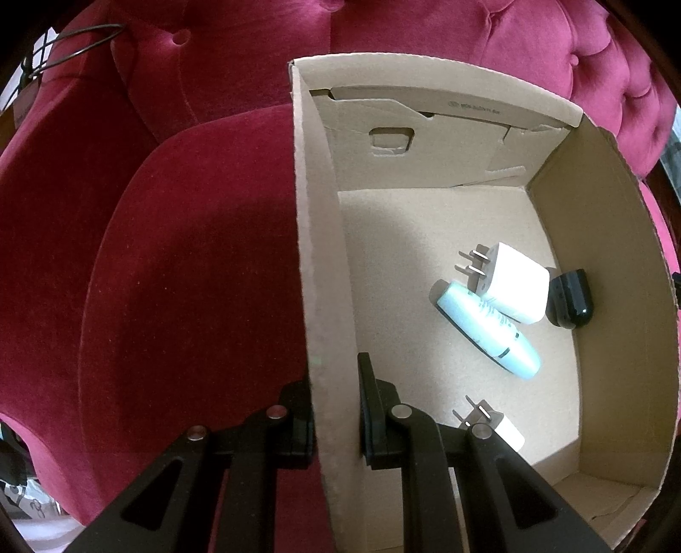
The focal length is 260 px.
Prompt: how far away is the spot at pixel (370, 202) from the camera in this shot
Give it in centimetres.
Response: Approx. 19.6 cm.

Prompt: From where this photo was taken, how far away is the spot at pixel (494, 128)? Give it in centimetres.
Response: Approx. 13.3 cm.

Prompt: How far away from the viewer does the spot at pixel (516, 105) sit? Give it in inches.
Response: Approx. 4.2 in.

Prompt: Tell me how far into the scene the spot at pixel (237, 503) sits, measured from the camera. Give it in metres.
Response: Approx. 0.041 m.

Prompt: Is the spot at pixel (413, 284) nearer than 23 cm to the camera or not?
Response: Yes.

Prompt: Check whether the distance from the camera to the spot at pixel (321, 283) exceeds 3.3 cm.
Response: Yes.

